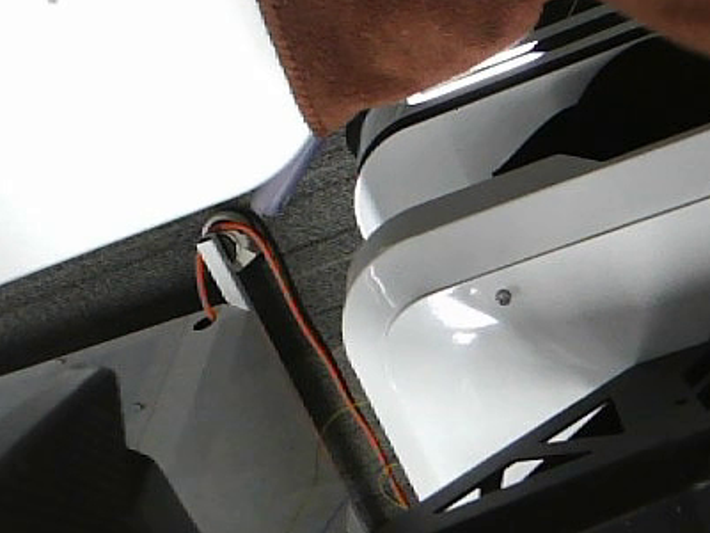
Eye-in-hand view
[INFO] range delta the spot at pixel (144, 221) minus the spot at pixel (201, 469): -32.5 in.
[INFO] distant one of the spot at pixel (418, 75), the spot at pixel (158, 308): The spot at pixel (158, 308).
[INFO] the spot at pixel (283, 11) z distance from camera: 9.3 in.
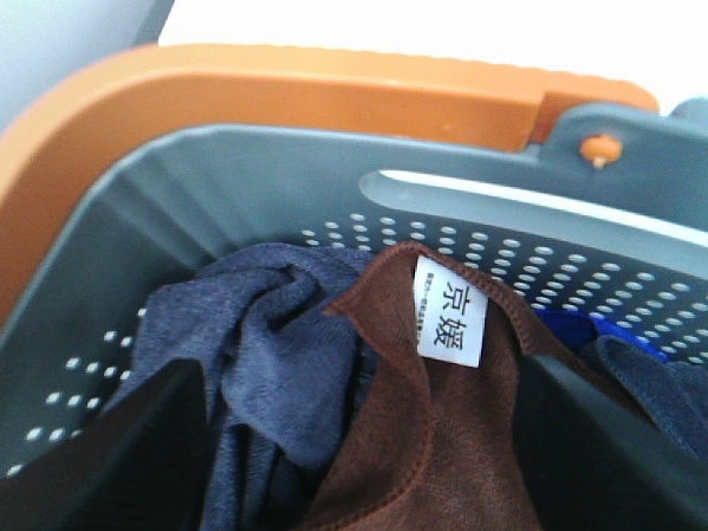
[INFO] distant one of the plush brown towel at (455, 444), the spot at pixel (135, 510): The plush brown towel at (455, 444).
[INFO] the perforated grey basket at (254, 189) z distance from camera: 7.3 in.
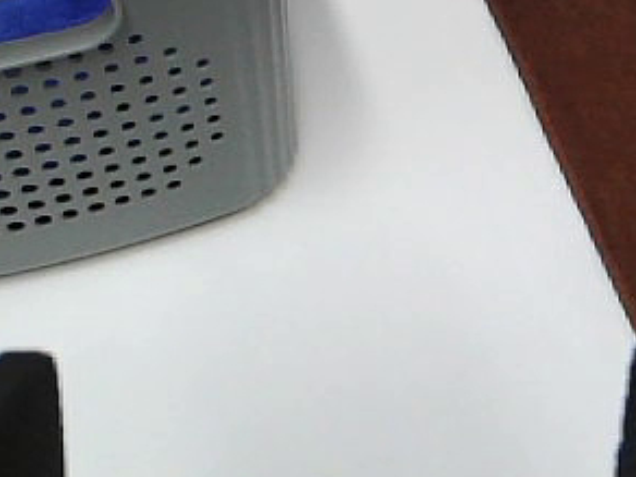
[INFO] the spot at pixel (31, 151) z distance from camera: 15.0 in.
